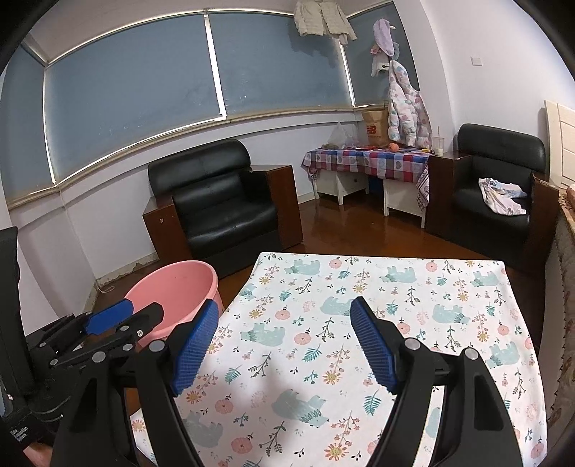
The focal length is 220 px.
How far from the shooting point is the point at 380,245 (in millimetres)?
1337

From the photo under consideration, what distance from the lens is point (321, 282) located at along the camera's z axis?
381 mm

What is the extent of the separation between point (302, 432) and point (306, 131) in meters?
2.311

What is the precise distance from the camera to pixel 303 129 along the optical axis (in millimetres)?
2011

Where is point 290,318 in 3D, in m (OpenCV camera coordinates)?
(0.006, 0.113, 0.322)

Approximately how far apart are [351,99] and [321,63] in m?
0.583

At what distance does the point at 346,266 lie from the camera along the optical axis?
397mm

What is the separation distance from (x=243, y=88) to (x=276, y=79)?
13.99 inches

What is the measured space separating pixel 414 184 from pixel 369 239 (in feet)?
1.696

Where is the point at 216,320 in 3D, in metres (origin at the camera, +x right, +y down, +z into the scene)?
(-0.038, 0.042, 0.112)

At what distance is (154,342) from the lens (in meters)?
0.072

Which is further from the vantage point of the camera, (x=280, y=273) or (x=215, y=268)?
(x=215, y=268)

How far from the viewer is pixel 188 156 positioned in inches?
57.57

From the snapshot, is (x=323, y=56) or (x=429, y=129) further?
(x=323, y=56)

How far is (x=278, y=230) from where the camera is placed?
4.515ft

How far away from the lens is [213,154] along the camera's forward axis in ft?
5.015

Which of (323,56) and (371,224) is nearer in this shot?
(371,224)

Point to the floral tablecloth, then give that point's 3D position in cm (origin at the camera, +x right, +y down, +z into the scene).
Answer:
[395,305], at (16.5, 9.3, 29.8)
